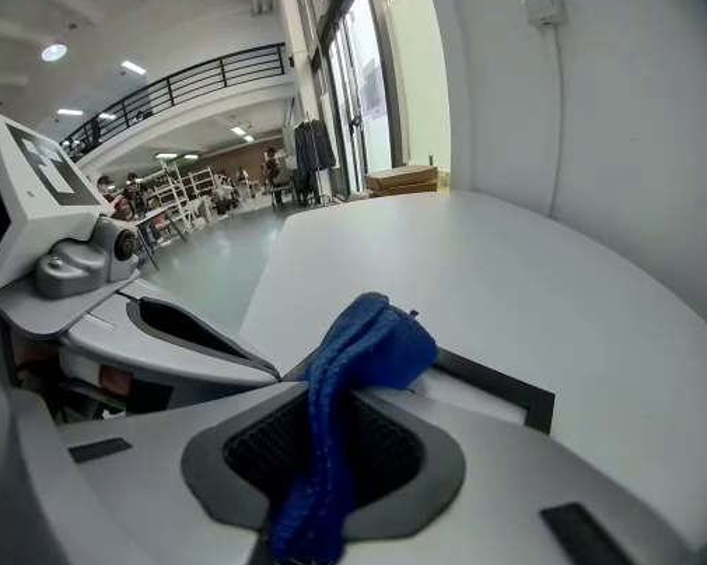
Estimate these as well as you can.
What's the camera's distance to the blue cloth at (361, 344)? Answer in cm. It's 10.3cm away.
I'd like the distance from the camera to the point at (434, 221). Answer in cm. It's about 40.0cm away.
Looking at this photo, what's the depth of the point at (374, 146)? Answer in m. Roughly 1.830m from the viewpoint.
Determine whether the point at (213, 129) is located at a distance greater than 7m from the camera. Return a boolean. false
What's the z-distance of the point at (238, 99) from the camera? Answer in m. 2.862m from the camera.
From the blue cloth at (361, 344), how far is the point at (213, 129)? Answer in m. Around 5.528m.
